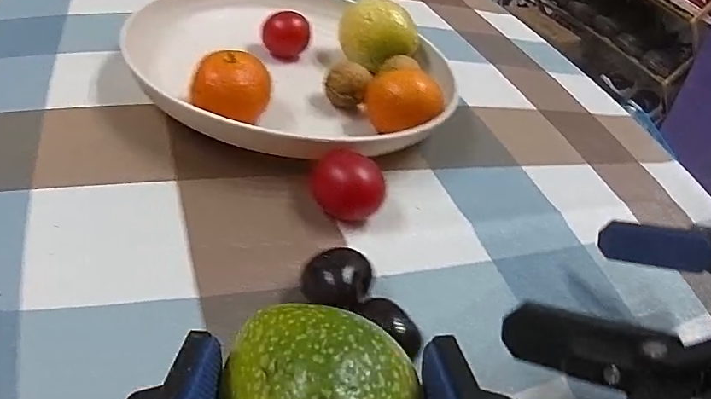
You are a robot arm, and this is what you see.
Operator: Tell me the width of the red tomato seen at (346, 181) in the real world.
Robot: 3.2 cm
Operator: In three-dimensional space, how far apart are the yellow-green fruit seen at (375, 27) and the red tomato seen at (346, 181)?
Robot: 13.9 cm
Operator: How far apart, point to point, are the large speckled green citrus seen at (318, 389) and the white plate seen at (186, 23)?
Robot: 29.4 cm
